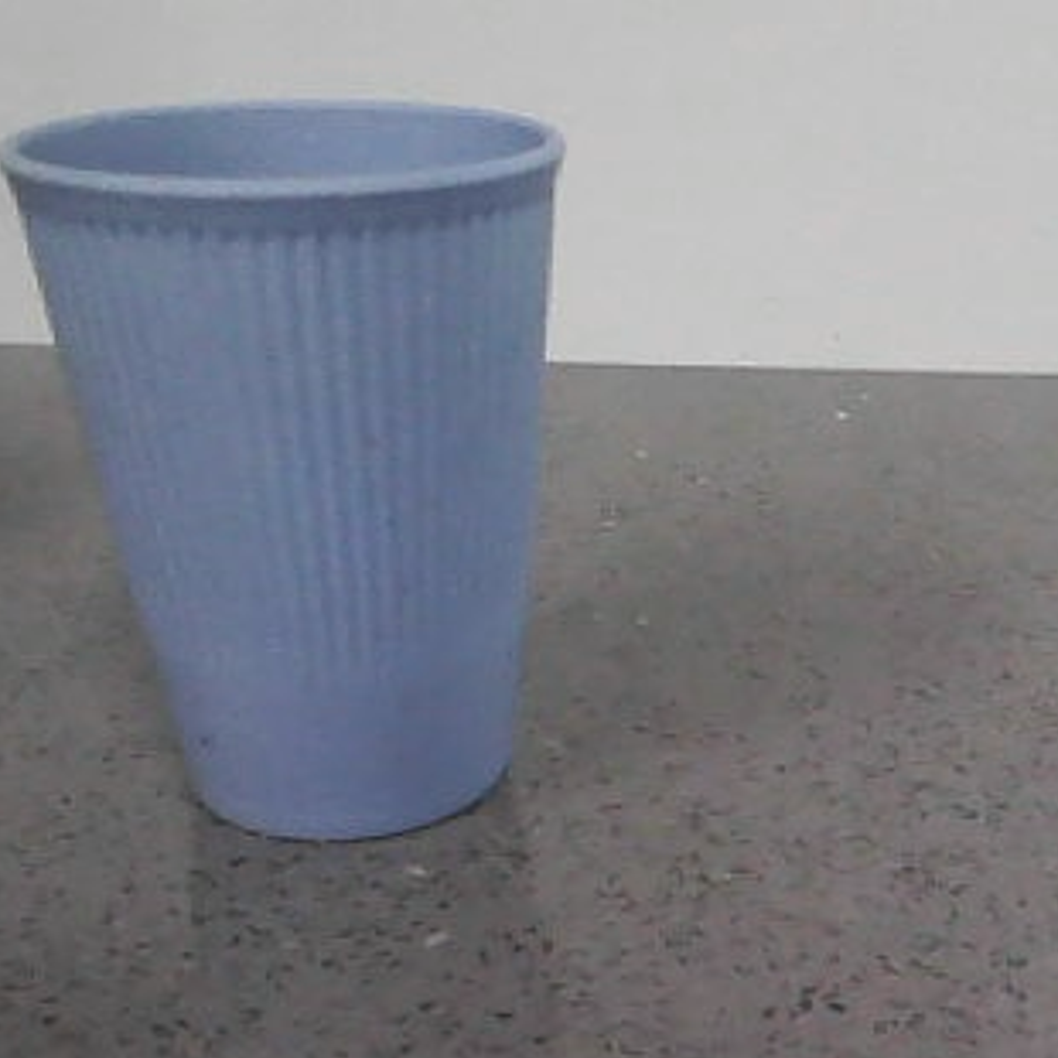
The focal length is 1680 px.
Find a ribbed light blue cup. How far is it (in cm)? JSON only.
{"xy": [291, 288], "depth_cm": 22.1}
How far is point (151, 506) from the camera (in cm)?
24.9
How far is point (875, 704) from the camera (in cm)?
33.3
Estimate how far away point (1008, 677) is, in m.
0.346
